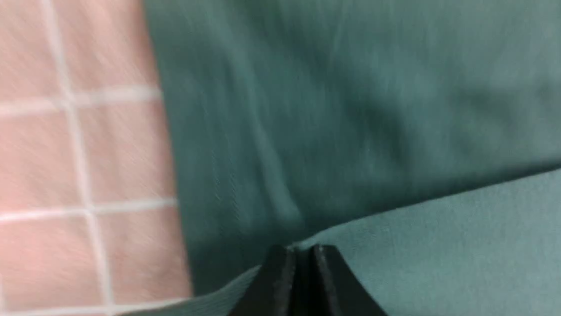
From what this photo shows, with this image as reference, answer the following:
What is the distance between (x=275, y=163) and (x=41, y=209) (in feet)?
0.316

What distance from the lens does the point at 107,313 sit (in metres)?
0.182

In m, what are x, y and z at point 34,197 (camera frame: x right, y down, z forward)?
(-0.095, 0.015, 0.179)

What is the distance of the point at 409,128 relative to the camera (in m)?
0.150

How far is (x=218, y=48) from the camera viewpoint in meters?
0.152

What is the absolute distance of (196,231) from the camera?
166 millimetres

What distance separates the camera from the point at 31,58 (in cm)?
17.0

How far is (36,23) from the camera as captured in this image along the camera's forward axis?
16.7cm

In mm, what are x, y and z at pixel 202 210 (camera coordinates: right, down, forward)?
(-28, 19, 163)

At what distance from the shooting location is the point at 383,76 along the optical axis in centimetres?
14.8

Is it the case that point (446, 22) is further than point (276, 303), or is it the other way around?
point (446, 22)

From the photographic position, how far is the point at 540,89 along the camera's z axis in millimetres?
146

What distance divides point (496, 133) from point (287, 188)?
0.239 feet

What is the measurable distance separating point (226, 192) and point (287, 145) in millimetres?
27

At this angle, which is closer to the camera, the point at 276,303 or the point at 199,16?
the point at 276,303

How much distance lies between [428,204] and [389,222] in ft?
0.049

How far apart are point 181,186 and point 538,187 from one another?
0.124m

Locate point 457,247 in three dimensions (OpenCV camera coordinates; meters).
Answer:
(0.060, 0.030, 0.152)

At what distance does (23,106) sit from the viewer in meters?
0.174

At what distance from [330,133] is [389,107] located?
0.021 m
